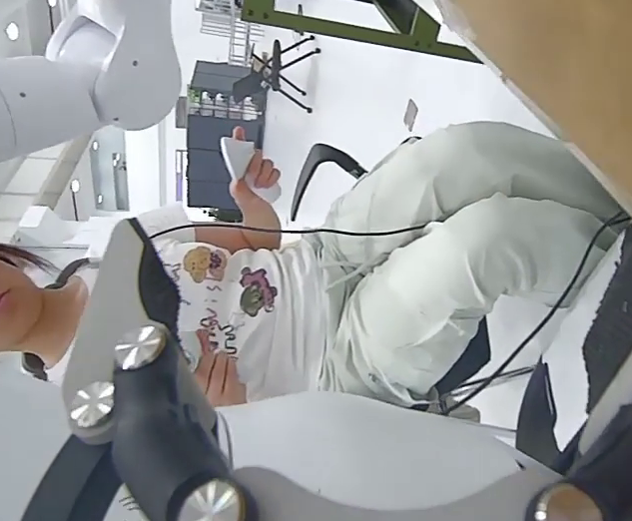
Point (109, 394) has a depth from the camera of 9.0 centimetres.
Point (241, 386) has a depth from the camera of 79.2 centimetres.
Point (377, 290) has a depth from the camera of 71.7 centimetres.
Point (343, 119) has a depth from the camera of 295.6 centimetres.
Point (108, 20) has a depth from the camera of 47.8 centimetres.
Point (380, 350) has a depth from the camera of 70.3 centimetres.
